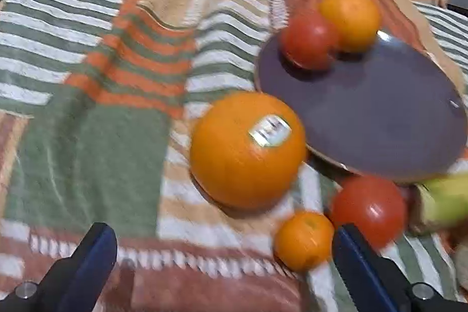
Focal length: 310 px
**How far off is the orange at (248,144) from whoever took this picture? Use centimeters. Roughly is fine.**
15 centimeters.

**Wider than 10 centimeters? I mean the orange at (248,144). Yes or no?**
No.

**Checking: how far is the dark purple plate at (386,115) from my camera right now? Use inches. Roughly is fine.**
9 inches.

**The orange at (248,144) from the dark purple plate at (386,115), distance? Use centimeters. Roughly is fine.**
15 centimeters.

